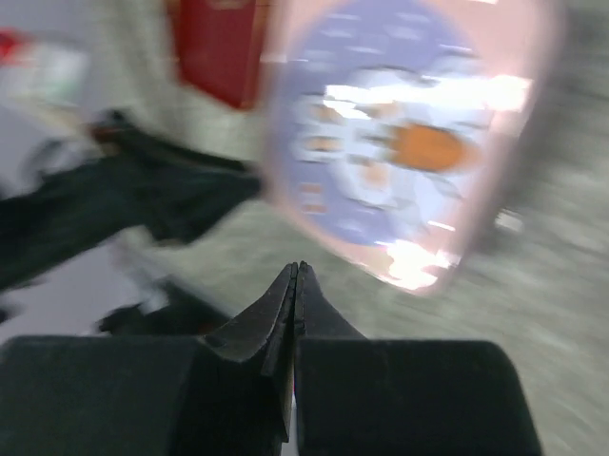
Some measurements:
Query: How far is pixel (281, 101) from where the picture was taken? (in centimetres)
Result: 29.8
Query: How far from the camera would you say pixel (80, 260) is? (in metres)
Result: 0.736
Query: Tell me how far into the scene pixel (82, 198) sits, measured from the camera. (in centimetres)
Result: 25.9
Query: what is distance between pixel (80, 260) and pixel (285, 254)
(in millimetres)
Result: 525
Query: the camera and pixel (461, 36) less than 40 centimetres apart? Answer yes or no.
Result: yes
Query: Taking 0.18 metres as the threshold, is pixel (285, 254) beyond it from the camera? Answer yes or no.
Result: yes
